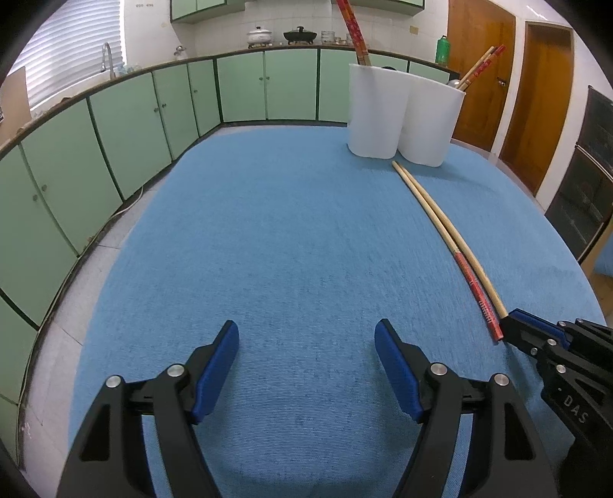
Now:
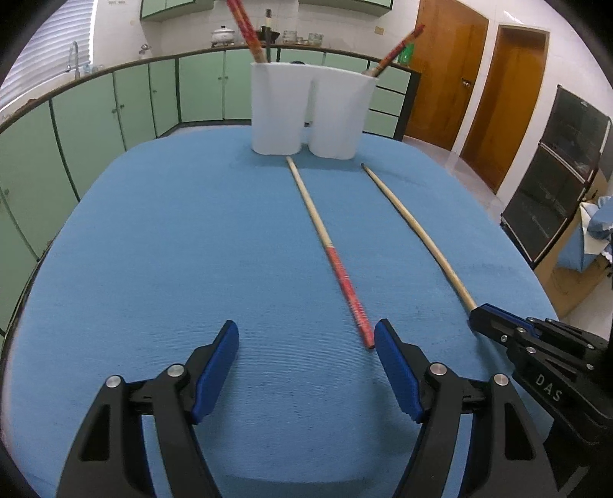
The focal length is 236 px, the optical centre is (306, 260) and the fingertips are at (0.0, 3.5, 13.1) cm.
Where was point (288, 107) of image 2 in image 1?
[389, 113]
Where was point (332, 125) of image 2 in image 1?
[425, 133]
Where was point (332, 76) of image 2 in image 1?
[427, 85]
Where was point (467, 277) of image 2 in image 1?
[534, 282]
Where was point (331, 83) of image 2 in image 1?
[427, 92]
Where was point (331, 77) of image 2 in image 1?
[427, 86]
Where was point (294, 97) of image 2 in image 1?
[395, 104]
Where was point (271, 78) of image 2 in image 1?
[376, 83]
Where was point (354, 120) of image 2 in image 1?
[445, 129]
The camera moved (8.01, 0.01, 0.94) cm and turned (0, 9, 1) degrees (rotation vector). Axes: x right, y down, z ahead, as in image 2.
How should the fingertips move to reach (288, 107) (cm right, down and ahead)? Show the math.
Match in image 1: (389, 113)
Lens distortion: too large to triangulate
Estimated depth: about 23.0 cm
Right of the camera: about -2.1 cm
Down from the camera: about -17.7 cm
Offset = (right, down, depth) - fingertips = (-2.1, -17.7, 23.0) - (0.0, 3.5, 13.1) = (-2.1, -21.2, 9.9) cm
Would the fingertips close on that exact spot? no
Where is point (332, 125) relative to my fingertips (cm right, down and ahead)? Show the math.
Match in image 1: (425, 133)
Lens distortion: too large to triangulate
Estimated depth: about 25.5 cm
Right of the camera: about 3.2 cm
Down from the camera: about -16.6 cm
Offset = (right, down, depth) - fingertips = (3.2, -16.6, 25.5) - (0.0, 3.5, 13.1) = (3.2, -20.1, 12.4) cm
Would the fingertips close on that exact spot? no
